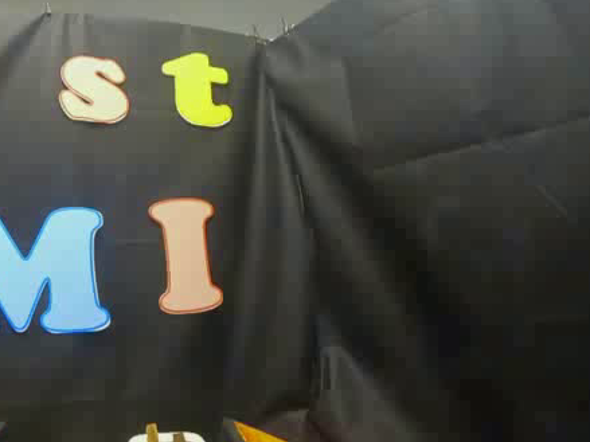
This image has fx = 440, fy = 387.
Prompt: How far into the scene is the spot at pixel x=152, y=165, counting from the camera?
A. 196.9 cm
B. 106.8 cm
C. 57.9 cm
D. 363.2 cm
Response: B

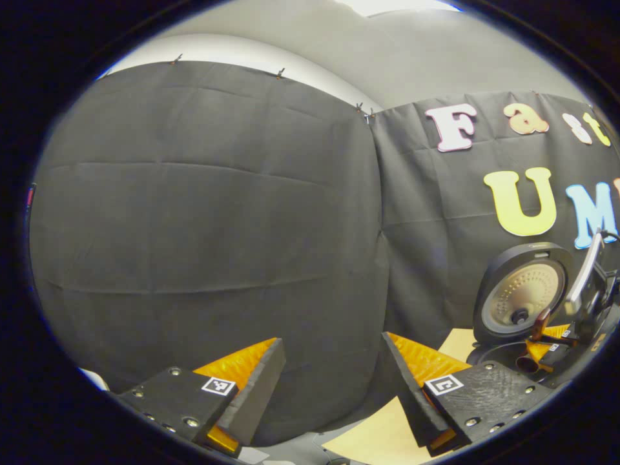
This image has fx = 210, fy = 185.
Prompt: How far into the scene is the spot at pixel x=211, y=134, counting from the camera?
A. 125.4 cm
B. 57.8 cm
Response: B

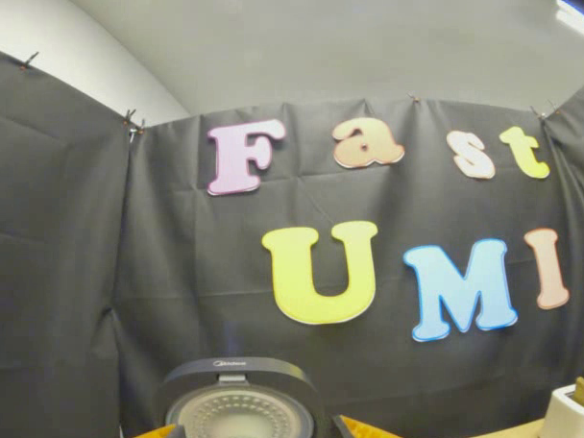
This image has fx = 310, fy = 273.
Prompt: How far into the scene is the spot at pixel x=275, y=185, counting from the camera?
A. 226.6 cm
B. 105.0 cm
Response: B

